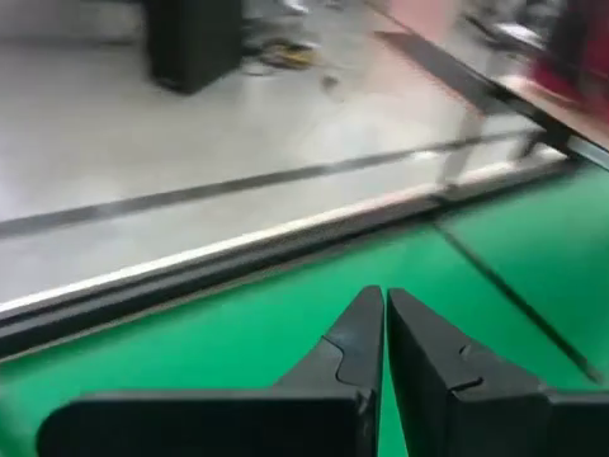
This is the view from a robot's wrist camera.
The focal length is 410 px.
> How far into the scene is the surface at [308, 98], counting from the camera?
92.9 inches
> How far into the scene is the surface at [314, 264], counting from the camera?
13.2 inches
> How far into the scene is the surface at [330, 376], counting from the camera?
2.4 inches
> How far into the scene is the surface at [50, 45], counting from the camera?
92.4 inches
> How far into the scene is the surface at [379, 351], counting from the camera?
2.7 inches
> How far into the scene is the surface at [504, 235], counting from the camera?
15.5 inches
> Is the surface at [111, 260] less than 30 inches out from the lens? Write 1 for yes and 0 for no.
0
